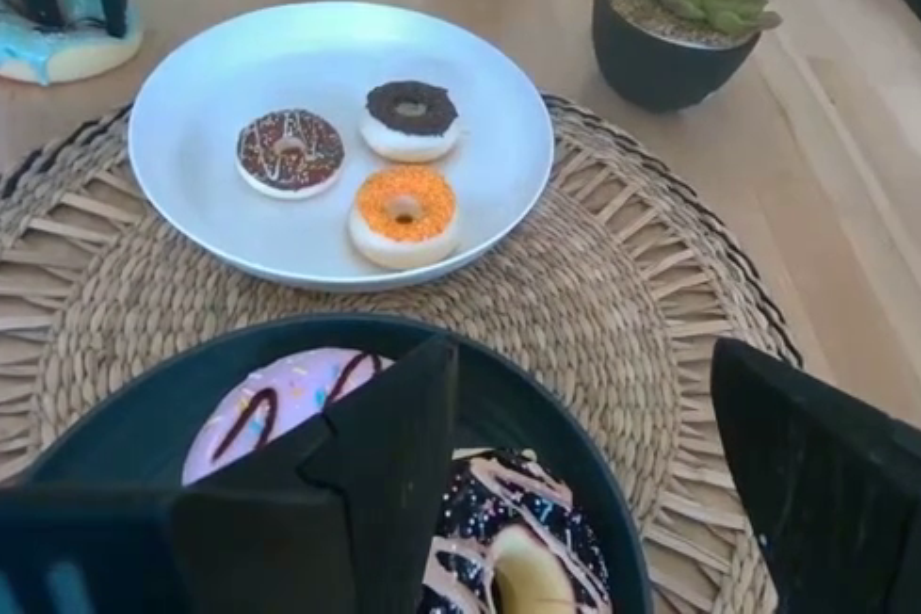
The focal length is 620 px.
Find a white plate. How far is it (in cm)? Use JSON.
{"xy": [198, 183], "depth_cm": 27.3}
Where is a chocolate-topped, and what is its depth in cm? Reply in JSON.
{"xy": [407, 115], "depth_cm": 30.4}
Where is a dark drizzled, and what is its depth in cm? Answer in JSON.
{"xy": [518, 530], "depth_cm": 17.5}
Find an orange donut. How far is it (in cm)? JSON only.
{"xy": [405, 211], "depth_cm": 27.4}
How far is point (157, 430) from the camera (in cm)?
20.5
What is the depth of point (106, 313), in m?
0.24
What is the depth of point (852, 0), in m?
0.54
